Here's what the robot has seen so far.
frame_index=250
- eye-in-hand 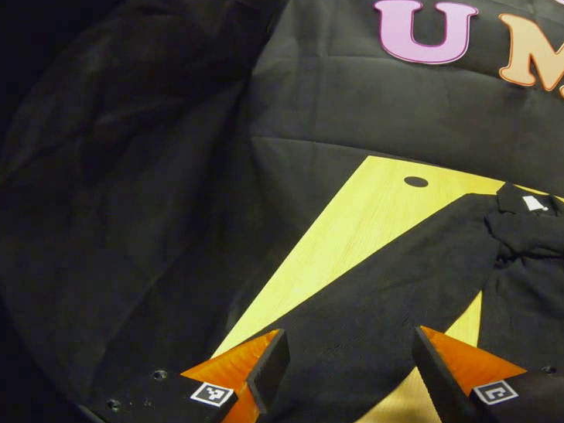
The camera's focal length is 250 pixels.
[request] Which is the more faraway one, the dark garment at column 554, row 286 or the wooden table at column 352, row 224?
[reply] the wooden table
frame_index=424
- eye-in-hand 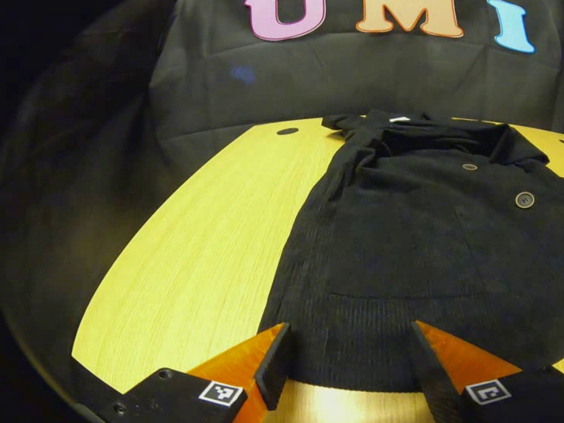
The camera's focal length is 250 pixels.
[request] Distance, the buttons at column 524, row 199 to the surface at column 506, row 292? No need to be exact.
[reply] 12 centimeters
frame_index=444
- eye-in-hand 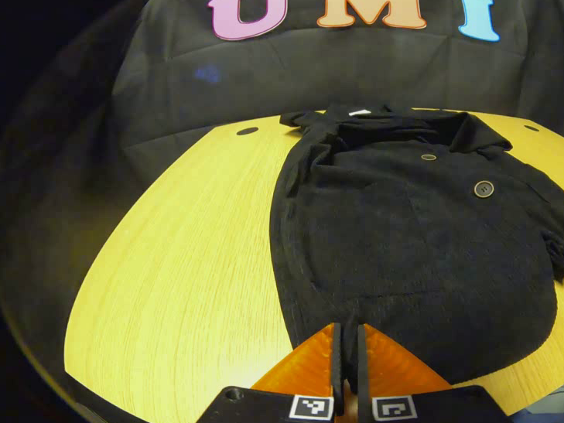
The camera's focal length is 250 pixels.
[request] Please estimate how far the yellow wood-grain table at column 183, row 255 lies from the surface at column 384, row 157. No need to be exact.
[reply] 24 centimeters
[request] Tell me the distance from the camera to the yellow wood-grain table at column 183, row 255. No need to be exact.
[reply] 21 centimeters
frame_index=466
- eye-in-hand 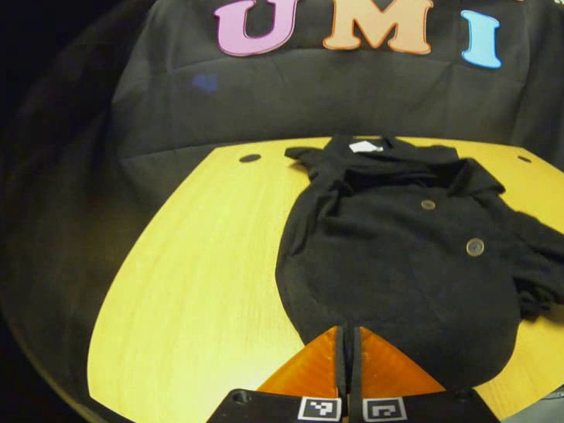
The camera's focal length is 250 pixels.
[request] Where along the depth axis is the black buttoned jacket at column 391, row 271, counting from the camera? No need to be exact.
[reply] 21 centimeters
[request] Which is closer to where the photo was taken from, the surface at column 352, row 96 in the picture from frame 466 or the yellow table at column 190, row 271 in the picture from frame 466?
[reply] the yellow table at column 190, row 271 in the picture from frame 466
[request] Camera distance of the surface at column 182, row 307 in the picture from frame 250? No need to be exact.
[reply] 49 centimeters
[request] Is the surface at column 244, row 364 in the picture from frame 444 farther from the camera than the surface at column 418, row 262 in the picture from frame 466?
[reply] no
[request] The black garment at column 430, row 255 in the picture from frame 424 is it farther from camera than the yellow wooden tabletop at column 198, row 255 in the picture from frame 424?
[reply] no
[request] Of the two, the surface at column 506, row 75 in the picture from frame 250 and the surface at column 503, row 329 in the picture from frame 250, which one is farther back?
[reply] the surface at column 506, row 75 in the picture from frame 250
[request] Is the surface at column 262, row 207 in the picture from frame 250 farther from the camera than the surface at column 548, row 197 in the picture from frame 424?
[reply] yes
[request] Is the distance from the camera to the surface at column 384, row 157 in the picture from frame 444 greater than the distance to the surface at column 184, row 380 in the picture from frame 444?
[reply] yes
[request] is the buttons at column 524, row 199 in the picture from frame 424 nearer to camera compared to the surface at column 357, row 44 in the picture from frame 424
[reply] yes
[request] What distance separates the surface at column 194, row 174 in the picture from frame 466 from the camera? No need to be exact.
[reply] 51 centimeters
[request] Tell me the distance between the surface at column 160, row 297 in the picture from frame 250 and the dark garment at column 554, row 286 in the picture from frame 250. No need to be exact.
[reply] 64 centimeters
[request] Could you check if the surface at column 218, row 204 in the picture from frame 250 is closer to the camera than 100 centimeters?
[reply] yes
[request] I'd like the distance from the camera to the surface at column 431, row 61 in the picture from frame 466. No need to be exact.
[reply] 52 centimeters
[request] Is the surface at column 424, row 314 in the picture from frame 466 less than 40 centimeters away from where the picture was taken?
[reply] yes
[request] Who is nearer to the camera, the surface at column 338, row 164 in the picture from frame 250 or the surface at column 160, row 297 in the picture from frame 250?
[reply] the surface at column 160, row 297 in the picture from frame 250
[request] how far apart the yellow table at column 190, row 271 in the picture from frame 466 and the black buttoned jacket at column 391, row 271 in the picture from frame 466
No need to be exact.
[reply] 21 centimeters
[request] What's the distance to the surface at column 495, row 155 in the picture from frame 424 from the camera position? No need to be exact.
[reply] 24 centimeters
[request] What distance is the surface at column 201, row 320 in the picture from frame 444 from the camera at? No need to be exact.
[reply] 15 centimeters
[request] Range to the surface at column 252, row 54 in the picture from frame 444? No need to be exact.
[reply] 61 centimeters
